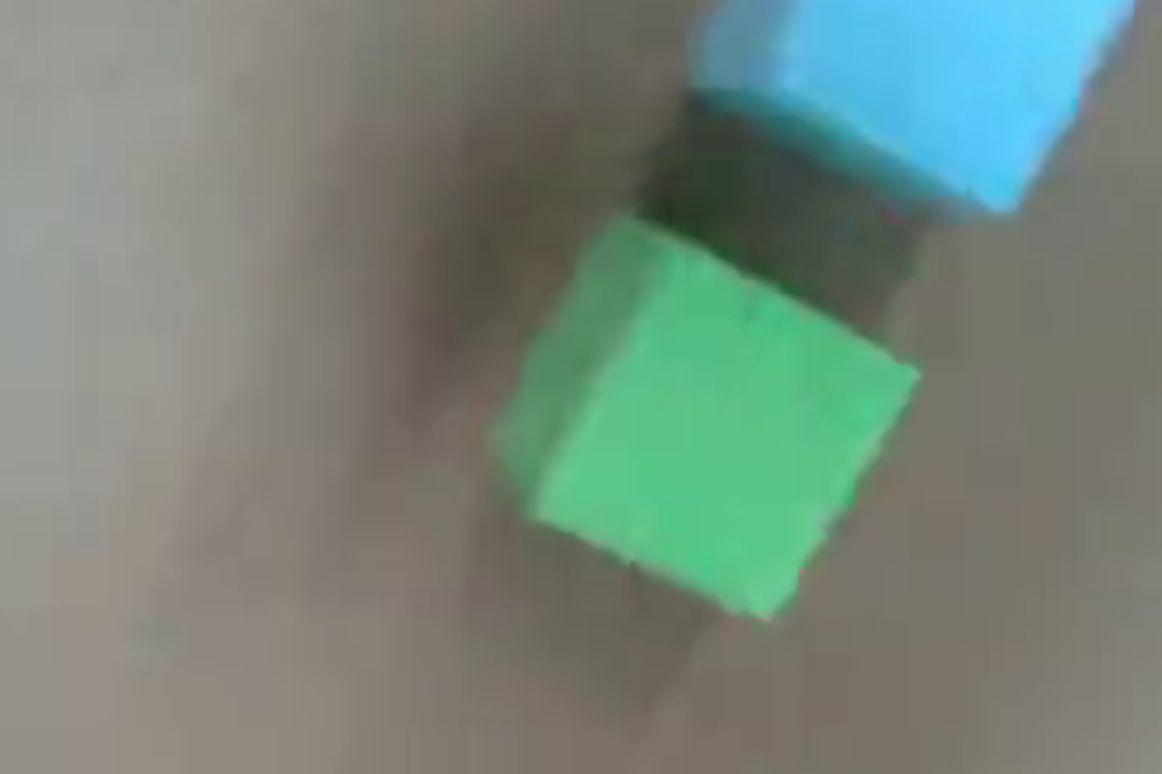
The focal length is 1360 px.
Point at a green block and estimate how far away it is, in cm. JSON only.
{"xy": [698, 422], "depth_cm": 27.8}
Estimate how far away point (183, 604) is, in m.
0.336
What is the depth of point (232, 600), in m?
0.337
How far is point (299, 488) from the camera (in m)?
0.330
